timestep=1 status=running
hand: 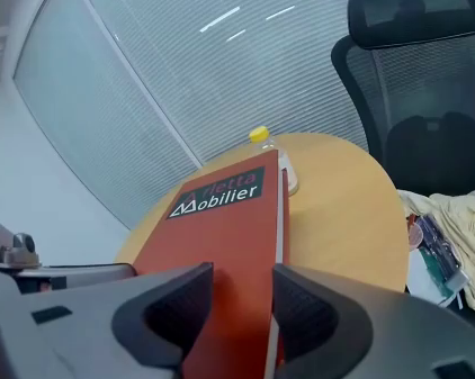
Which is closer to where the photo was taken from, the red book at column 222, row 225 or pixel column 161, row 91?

red book at column 222, row 225

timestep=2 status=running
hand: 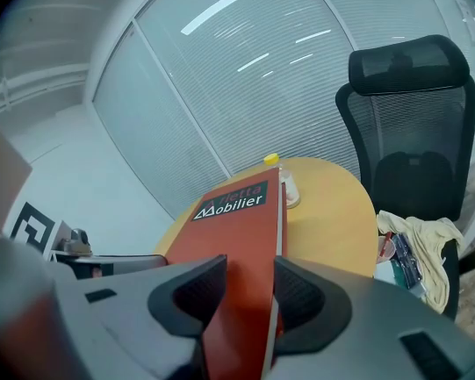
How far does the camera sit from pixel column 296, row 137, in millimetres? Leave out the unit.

726

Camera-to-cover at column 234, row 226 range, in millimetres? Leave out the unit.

139

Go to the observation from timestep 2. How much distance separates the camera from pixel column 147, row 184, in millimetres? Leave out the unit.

1398

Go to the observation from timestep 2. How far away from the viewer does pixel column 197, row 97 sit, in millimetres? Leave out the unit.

753

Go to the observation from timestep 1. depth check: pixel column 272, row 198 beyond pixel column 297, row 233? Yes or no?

No.

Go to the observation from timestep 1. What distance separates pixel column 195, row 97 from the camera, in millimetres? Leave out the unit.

756

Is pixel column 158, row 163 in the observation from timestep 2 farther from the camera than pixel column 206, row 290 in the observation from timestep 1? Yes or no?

Yes.

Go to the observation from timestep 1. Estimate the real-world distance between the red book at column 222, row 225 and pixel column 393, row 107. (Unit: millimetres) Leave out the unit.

550

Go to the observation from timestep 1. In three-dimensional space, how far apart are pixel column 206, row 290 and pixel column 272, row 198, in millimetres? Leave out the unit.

85

